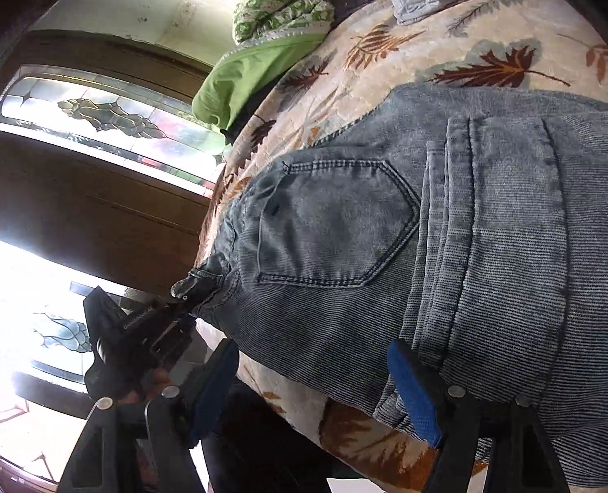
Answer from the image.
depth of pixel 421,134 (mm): 145
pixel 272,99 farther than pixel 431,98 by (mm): 310
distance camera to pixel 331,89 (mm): 327
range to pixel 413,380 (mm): 75
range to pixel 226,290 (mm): 244
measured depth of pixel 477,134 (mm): 100
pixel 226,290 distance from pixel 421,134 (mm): 225
